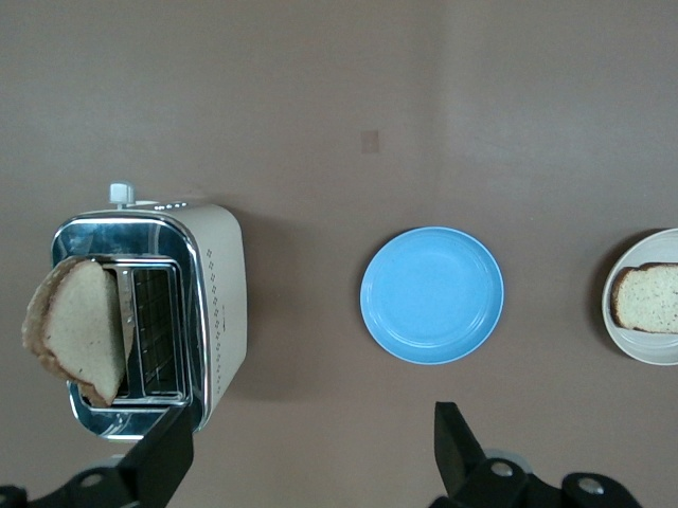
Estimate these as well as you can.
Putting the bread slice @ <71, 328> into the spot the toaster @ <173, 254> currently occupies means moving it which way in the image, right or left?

Right.

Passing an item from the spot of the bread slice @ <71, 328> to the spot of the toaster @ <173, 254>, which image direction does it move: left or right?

Right.

